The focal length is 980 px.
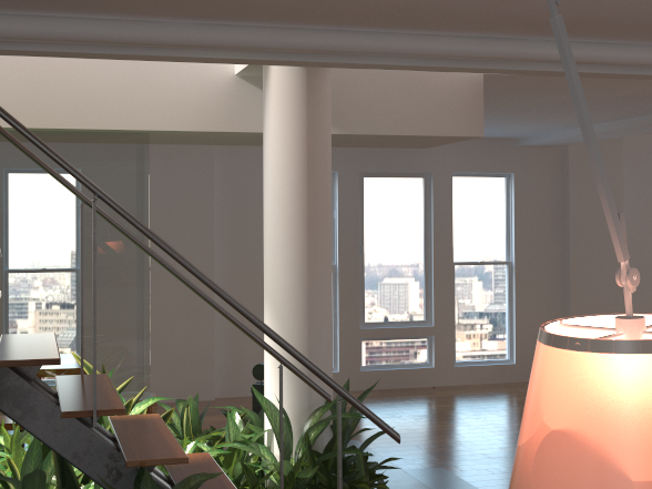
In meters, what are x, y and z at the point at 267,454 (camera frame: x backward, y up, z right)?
(-4.50, -0.95, -0.27)

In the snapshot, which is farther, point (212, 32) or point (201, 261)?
point (201, 261)

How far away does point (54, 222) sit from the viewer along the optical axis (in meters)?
5.17

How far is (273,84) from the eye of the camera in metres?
4.58

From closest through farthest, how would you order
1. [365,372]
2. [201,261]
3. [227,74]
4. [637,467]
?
[637,467], [227,74], [201,261], [365,372]

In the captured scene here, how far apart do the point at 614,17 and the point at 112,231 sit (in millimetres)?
3196

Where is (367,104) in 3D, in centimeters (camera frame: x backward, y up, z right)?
(-551, 79, 23)

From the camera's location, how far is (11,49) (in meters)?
2.80

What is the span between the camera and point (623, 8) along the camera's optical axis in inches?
106

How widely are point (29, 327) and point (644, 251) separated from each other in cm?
827

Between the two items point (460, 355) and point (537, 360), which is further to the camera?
point (460, 355)

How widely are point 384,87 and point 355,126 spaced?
0.94 feet

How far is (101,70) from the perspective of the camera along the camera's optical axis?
508 centimetres

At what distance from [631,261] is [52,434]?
932 cm

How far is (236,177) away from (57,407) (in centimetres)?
694

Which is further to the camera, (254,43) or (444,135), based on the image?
(444,135)

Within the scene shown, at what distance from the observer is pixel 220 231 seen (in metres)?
10.1

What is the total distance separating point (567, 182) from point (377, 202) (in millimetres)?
2218

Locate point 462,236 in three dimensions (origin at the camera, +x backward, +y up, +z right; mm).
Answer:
(-10989, 90, 1520)

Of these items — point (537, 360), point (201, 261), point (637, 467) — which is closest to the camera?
point (637, 467)

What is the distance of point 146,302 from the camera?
532cm

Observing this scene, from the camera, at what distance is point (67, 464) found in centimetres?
365

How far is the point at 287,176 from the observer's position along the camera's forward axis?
4.56 meters
